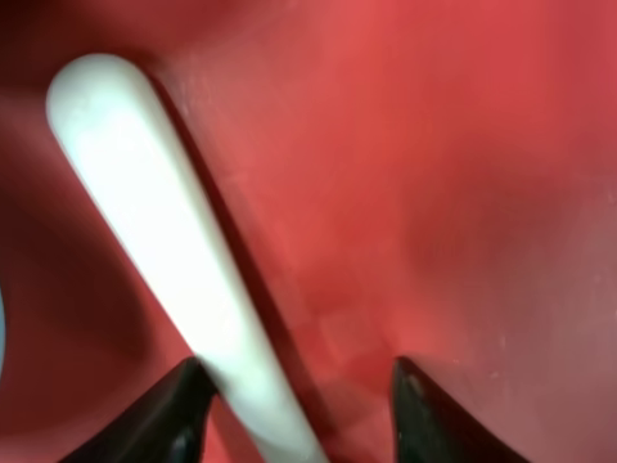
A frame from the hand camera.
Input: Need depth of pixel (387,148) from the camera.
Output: 0.090 metres
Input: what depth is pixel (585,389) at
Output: 0.099 metres
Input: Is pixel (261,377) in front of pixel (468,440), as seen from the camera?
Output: No
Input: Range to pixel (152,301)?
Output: 0.098 metres
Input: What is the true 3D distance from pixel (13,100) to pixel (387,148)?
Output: 0.083 metres
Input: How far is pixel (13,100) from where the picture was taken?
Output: 0.090 metres
